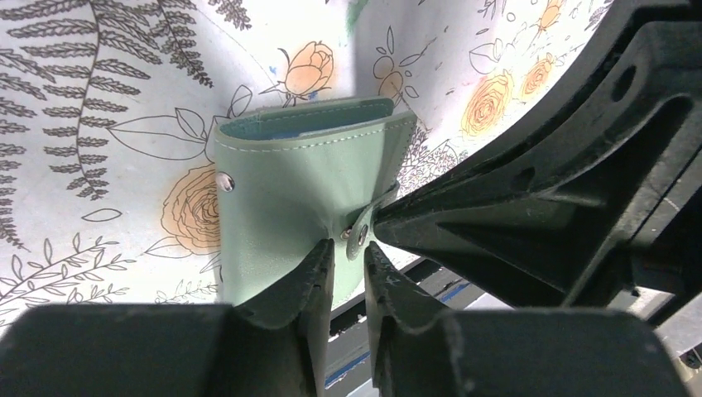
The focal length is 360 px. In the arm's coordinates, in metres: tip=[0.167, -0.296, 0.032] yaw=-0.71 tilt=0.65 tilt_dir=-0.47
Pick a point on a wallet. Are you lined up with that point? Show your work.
Wallet: at (310, 156)
Where the gripper would land if lowered straight down: (342, 241)
Gap right in the picture ~ -0.013 m
Gap up in the picture ~ 0.048 m
Picture right, in the arm's axes = (cos(yaw), sin(yaw)) = (cos(-0.71), sin(-0.71)) = (0.758, -0.652)
Picture up, in the arm's axes = (-sin(yaw), cos(yaw)) = (0.652, 0.758)
Move = gap right * picture right + gap up * picture up = -0.013 * (0.758, -0.652) + 0.048 * (0.652, 0.758) = (0.021, 0.045) m
New position = tip + move = (0.167, -0.296) + (0.021, 0.045) = (0.188, -0.251) m
Length of the move = sqrt(0.021**2 + 0.045**2) = 0.050 m
Lined up (within 0.02 m)? 0.050 >= 0.02, so no
